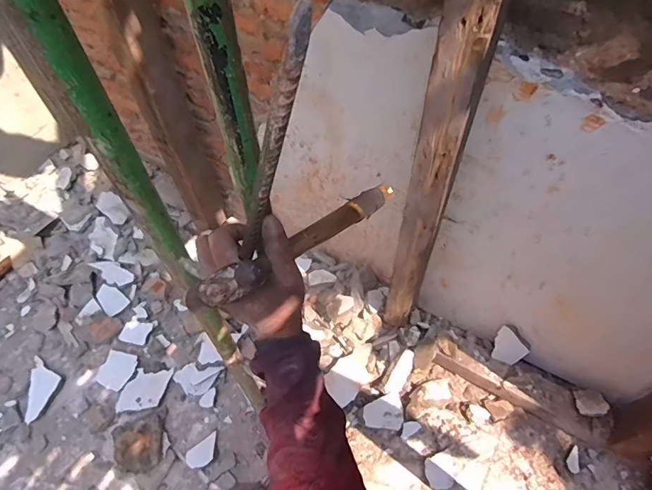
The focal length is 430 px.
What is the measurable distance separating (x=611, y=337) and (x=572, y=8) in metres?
0.866

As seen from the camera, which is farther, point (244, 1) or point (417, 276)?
point (417, 276)

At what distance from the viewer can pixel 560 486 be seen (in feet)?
4.112

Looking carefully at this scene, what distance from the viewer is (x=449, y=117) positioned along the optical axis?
75.3cm

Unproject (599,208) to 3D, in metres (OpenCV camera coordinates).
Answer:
(0.557, -0.075, 0.877)

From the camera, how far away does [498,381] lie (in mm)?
1359

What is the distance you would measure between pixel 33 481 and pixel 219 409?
22.31 inches

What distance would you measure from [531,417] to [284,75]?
145.5 cm

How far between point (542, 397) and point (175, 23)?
1524 millimetres

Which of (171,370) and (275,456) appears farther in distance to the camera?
(171,370)

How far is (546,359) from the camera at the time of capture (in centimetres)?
136.1

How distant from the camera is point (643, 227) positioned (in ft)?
2.824

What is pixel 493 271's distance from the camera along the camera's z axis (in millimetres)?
1190

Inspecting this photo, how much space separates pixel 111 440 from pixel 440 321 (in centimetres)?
113.2

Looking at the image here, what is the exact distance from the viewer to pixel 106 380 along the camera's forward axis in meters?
1.422

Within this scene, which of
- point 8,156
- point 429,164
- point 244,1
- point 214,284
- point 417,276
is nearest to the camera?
point 214,284

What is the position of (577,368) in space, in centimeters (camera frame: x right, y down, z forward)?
(76.5, 37.5, 130.7)

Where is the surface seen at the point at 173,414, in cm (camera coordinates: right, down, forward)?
(-48.9, 54.5, 136.3)

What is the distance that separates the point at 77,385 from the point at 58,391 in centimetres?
6.3

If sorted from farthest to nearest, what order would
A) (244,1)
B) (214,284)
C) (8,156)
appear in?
(8,156)
(244,1)
(214,284)

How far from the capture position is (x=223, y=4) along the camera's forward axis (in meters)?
0.238

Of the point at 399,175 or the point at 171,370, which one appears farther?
the point at 171,370

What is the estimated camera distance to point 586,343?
1.214 m
